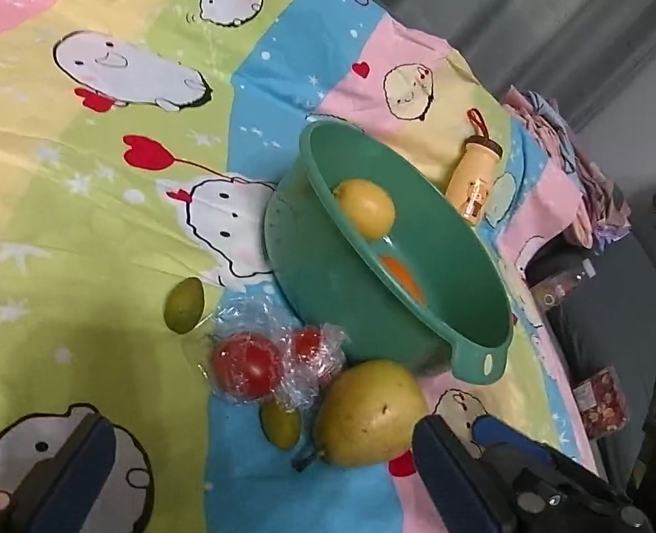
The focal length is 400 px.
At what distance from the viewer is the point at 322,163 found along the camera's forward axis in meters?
0.319

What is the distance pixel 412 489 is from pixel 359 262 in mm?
144

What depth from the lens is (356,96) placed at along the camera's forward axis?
20.46 inches

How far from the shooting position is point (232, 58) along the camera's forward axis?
45.3 cm

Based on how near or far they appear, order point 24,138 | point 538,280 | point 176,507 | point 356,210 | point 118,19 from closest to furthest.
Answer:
point 176,507 → point 24,138 → point 356,210 → point 118,19 → point 538,280

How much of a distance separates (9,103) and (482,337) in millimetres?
387

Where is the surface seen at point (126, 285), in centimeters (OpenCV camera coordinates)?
(-10.1, 0.8, 18.2)

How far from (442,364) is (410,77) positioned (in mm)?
454

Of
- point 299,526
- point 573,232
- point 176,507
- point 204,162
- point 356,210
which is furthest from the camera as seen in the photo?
point 573,232

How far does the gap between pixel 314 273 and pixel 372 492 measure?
12.9 cm

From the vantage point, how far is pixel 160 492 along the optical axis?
0.428ft

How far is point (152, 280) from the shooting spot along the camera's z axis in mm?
194

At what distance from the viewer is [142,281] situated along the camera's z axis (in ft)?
0.623

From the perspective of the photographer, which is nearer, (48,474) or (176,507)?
(48,474)

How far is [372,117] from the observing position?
54.2cm

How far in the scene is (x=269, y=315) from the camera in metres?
0.220

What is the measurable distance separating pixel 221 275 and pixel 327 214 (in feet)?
0.241

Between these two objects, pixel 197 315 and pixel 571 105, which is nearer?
pixel 197 315

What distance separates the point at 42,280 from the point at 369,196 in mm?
254

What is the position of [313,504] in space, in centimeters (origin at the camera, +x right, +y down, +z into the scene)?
(-0.4, 11.5, 16.9)

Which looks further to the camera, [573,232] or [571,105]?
[571,105]

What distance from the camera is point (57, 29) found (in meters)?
0.287

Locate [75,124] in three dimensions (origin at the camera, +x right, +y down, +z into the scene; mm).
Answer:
(-170, -105, 226)
